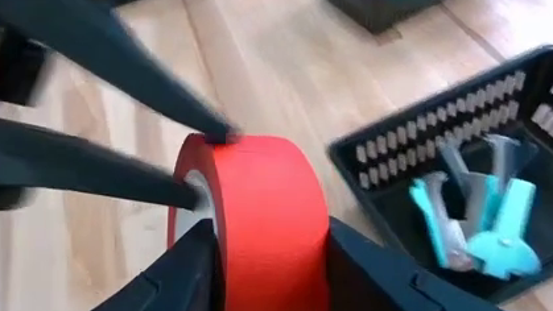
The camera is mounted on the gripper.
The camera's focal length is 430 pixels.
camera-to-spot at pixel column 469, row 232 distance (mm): 242
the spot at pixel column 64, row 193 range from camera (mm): 326
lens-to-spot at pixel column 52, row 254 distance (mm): 293
